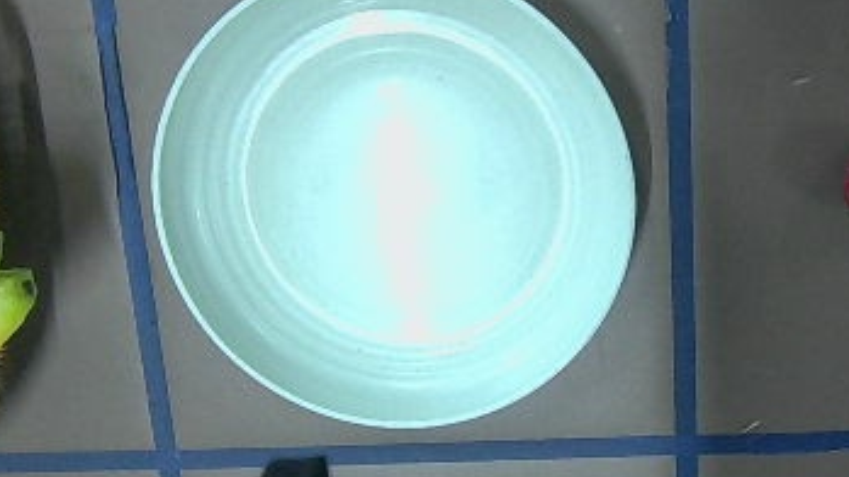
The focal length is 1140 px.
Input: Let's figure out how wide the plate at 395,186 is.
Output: Looks like 20cm.
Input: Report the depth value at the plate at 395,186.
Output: Close to 48cm.
